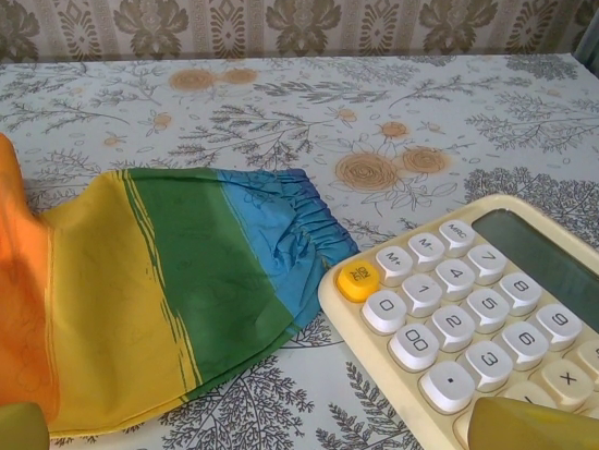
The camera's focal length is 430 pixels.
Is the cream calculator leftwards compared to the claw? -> no
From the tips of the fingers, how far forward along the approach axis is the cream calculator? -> 8.0 centimetres
